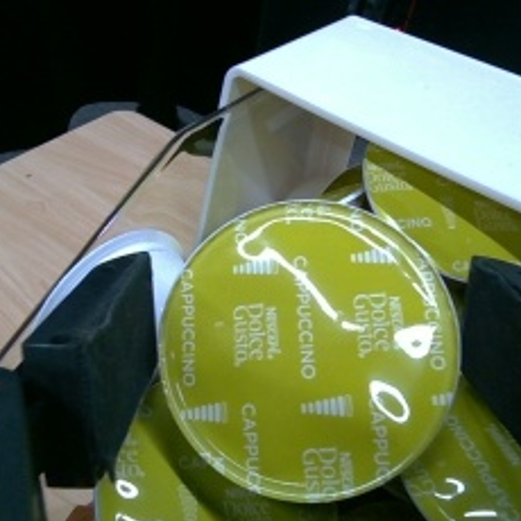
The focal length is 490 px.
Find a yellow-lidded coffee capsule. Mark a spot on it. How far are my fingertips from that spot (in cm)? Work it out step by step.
Where the fingertips would meet: pixel (305, 300), depth ≈ 11.2 cm
Yellow-lidded coffee capsule: pixel (311, 347), depth ≈ 7.6 cm
Ahead = object depth - fingertip depth = 7.6 - 11.2 = -3.6 cm
Right of the fingertips ≈ -0.2 cm
Down from the fingertips ≈ 0.5 cm
Distance = √(ahead² + right² + down²) = √((-3.6)² + (-0.2)² + 0.5²) = 3.6 cm
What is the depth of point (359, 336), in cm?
7.5
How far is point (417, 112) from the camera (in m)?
0.121
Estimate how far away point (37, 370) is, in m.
0.065
